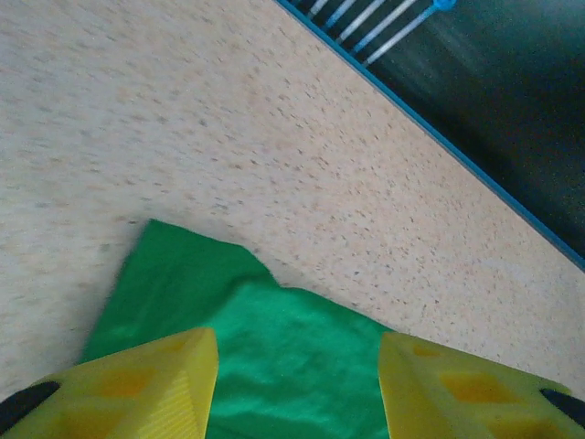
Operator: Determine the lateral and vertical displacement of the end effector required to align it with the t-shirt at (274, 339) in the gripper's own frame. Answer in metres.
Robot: 0.015 m left; 0.100 m down
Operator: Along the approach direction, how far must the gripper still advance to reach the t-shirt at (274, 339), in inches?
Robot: about 3.9 in
